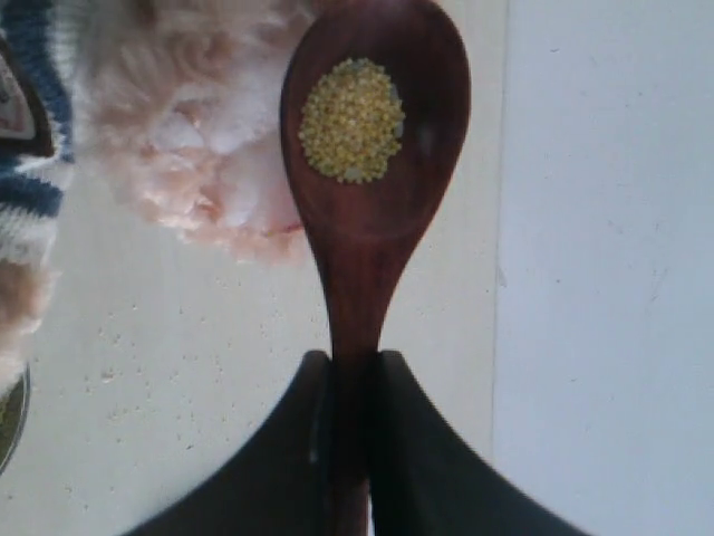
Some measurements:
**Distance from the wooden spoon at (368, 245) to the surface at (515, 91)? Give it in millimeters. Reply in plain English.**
Going straight from the surface at (515, 91) to the wooden spoon at (368, 245) covers 454 mm.

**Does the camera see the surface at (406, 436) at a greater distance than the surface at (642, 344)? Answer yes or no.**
No.

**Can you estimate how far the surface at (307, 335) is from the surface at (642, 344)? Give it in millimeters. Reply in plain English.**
In the real scene, the surface at (642, 344) and the surface at (307, 335) are separated by 290 mm, point to point.

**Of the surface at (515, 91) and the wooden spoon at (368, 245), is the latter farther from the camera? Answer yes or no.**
No.

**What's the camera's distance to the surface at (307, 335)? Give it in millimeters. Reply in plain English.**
Measured from the camera, the surface at (307, 335) is 409 mm away.

